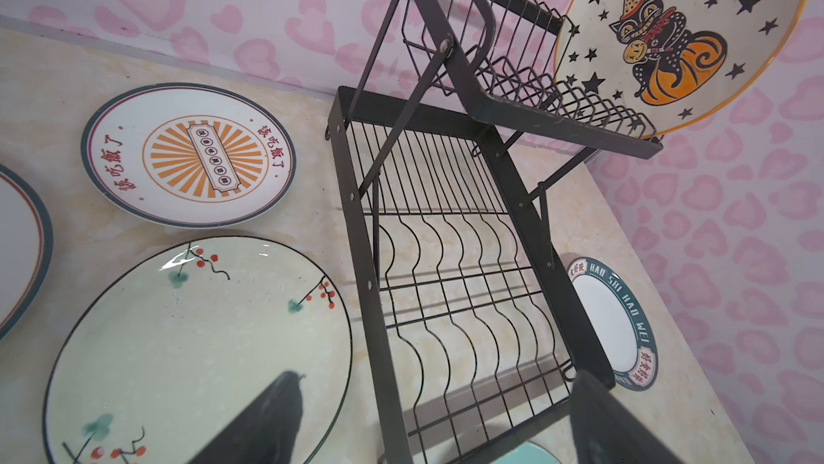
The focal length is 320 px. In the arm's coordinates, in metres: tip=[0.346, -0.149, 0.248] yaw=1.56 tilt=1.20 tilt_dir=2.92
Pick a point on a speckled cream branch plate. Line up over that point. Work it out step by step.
Speckled cream branch plate: pixel (228, 312)
Spot straight below the gripper: (288, 453)
Gap right in the picture ≈ -0.076 m
Gap up in the picture ≈ 0.094 m
Picture right, in the arm's axes = (cos(yaw), sin(yaw)) = (cos(1.56), sin(1.56)) = (0.011, 1.000)
Picture up, in the arm's axes = (-sin(yaw), cos(yaw)) = (-1.000, 0.011)
Move = gap right · picture right + gap up · picture up = -0.076 · (0.011, 1.000) + 0.094 · (-1.000, 0.011) = (-0.095, -0.075) m
Goal = tip + move = (0.346, -0.149) + (-0.095, -0.075) = (0.251, -0.224) m
Distance to move = √((-0.095)² + (-0.075)²) = 0.121 m
Lined up already (within 0.02 m)? 0.121 ≥ 0.02, so no
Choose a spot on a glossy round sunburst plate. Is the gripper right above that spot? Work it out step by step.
Glossy round sunburst plate: pixel (187, 154)
Spot straight below the gripper: (288, 453)
Gap right in the picture ≈ -0.166 m
Gap up in the picture ≈ 0.237 m
Picture right, in the arm's axes = (cos(yaw), sin(yaw)) = (cos(1.56), sin(1.56)) = (0.011, 1.000)
Picture up, in the arm's axes = (-sin(yaw), cos(yaw)) = (-1.000, 0.011)
Move = gap right · picture right + gap up · picture up = -0.166 · (0.011, 1.000) + 0.237 · (-1.000, 0.011) = (-0.239, -0.163) m
Goal = tip + move = (0.346, -0.149) + (-0.239, -0.163) = (0.107, -0.312) m
Distance to move = √((-0.239)² + (-0.163)²) = 0.289 m
Lined up (within 0.02 m)? 0.289 ≥ 0.02, so no
